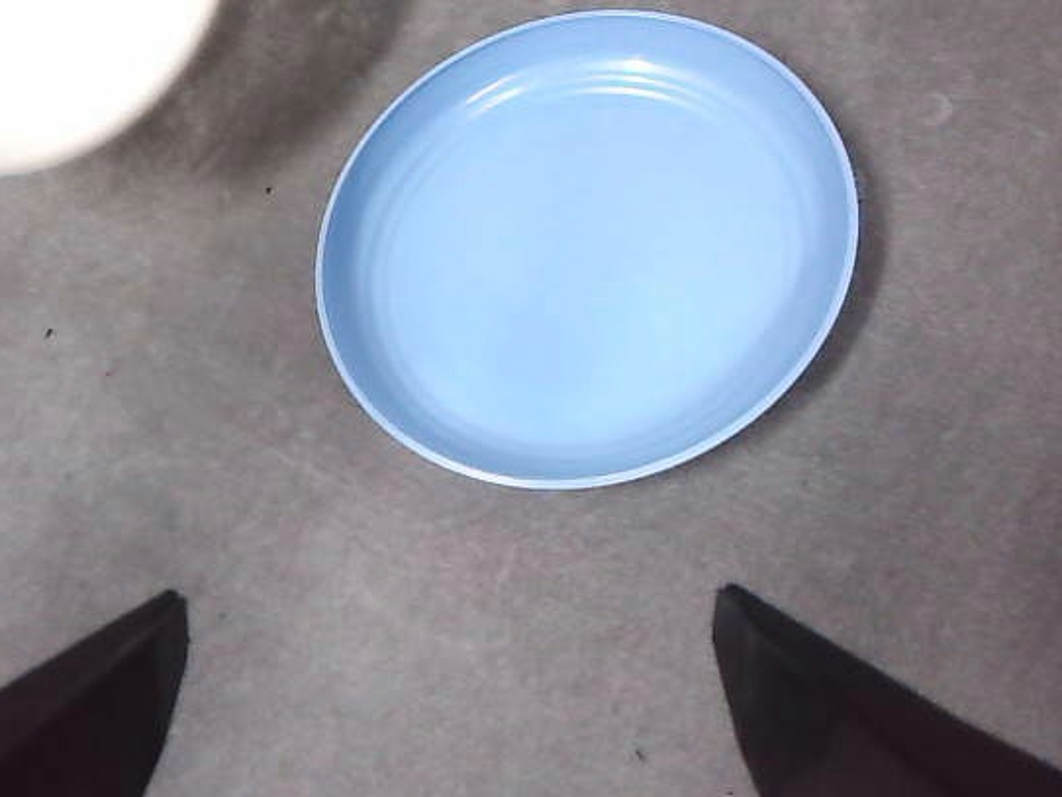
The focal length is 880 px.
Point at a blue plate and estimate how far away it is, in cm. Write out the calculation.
Position in the image: (588, 245)
Opposite edges: (320, 249), (855, 249)
Span in the image = 855 - 320 = 535 px
True span ~ 19.8 cm
Depth = focal length * true span / span in the image = 880 * 19.8 / 535 = 32.6 cm
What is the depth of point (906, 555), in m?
0.283
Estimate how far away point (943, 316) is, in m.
0.306
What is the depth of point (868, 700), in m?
0.089
